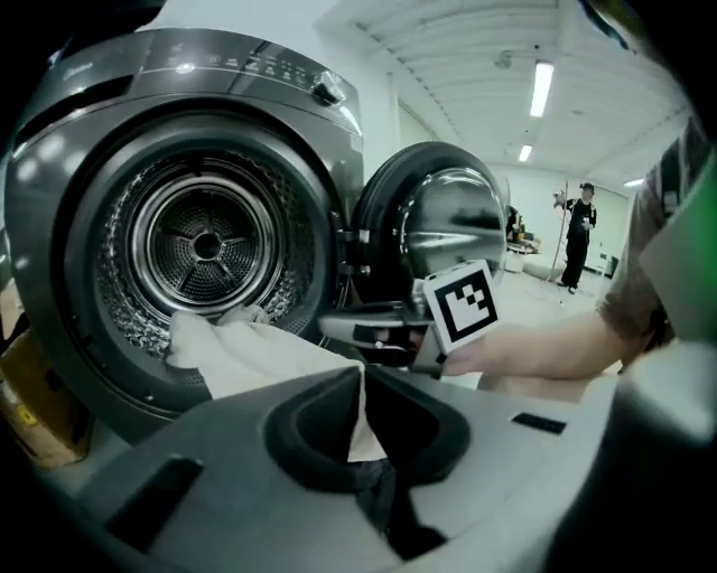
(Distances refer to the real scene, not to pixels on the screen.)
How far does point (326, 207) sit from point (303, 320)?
230 mm

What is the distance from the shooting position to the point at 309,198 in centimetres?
25.9

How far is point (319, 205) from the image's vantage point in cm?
27.7

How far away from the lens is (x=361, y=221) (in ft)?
0.953

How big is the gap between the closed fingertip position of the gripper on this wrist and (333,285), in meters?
0.256

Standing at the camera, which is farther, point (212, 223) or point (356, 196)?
point (212, 223)

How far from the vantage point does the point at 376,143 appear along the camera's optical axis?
1397 millimetres

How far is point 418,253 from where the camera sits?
0.307 meters

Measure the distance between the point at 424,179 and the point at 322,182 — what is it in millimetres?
185

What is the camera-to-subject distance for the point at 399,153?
264 mm

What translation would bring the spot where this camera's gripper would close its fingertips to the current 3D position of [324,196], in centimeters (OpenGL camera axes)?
(-6.9, 21.3, -16.8)

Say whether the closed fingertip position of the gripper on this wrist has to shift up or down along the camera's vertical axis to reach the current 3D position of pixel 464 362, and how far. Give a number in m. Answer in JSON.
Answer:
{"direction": "down", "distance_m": 0.030}

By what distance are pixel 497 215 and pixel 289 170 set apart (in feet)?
1.520

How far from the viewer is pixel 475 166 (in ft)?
0.935

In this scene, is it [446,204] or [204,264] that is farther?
[204,264]

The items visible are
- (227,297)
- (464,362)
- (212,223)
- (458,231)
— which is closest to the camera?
(464,362)

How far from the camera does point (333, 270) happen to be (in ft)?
1.121

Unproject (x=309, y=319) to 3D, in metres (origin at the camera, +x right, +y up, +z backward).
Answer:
(-0.102, -0.072, -0.341)

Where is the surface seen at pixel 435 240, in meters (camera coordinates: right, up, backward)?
(0.150, 0.089, -0.308)

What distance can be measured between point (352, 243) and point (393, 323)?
203 millimetres

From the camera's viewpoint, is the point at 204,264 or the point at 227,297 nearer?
the point at 204,264

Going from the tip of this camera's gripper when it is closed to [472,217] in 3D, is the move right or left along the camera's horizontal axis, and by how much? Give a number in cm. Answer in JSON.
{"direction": "right", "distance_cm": 24.0}

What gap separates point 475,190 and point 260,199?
0.683 meters

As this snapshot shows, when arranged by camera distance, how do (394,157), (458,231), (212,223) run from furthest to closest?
(212,223) > (458,231) > (394,157)

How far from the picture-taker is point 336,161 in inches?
10.12

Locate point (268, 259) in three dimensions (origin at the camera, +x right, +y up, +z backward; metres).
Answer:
(-0.368, 0.108, -0.637)

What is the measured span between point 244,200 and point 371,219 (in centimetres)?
53.9
